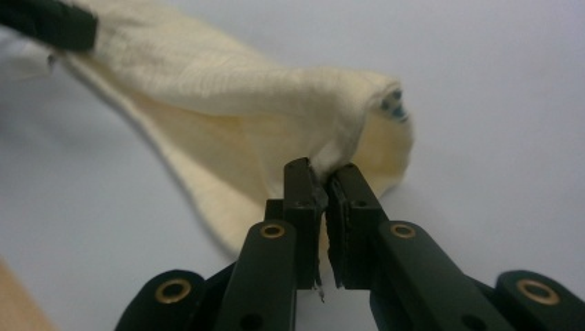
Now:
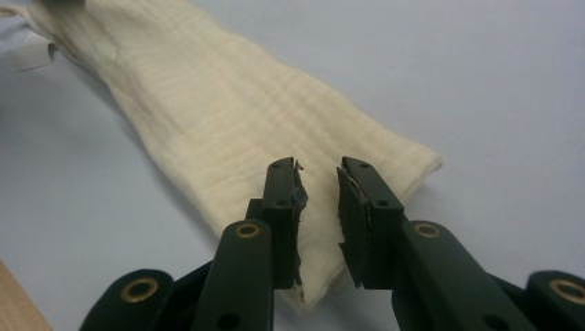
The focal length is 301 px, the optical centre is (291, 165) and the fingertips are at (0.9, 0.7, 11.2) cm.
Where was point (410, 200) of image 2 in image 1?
[384, 200]
